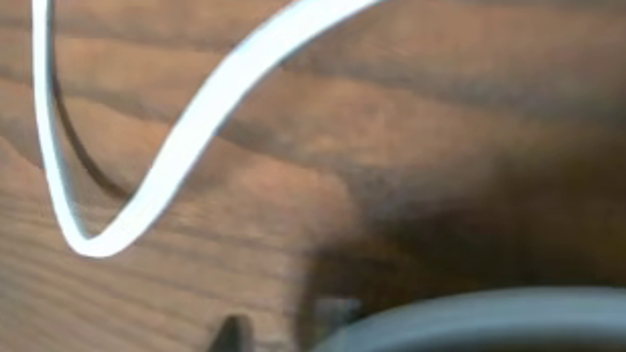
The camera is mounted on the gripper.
Q: Tell me the distance between the camera and pixel (559, 316). Use centimeters.
A: 8.0 centimeters or so.
Q: What's the distance from my viewpoint to pixel (3, 165), in centimeters?
A: That's 17.0 centimeters.
Q: Along the optical axis, what's the offset from pixel (238, 348) to pixel (102, 279), in centimeters?
A: That's about 5.6 centimeters.
Q: Would you say pixel (557, 285) or pixel (263, 153) is farther from the camera?
A: Pixel (263, 153) is more distant.
Q: Is pixel (460, 151) less than 21 centimeters from the camera? Reply YES or NO.
A: YES
